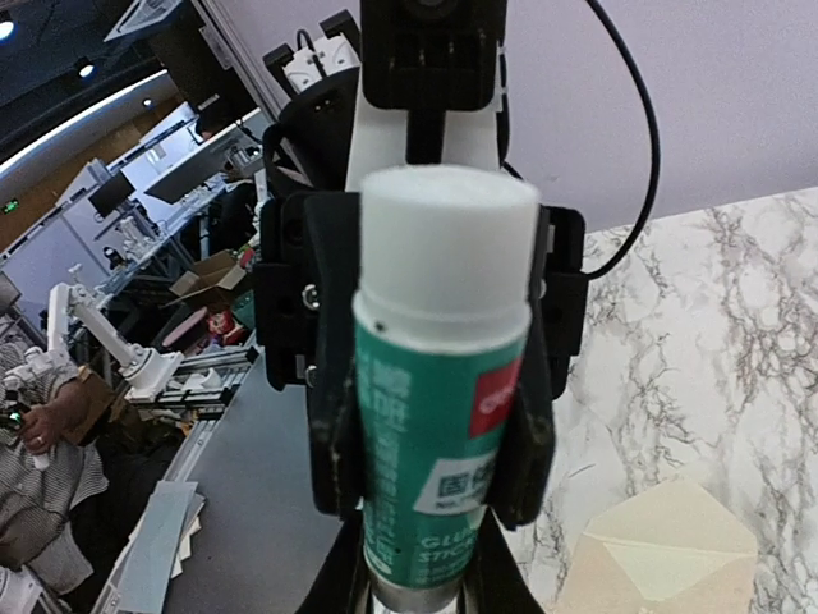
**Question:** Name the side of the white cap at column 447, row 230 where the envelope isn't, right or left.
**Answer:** Left

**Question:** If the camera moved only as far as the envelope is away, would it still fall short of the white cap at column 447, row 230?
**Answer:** No

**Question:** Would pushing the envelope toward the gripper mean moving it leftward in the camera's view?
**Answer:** Yes

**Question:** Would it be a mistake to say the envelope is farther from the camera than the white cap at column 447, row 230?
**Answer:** No

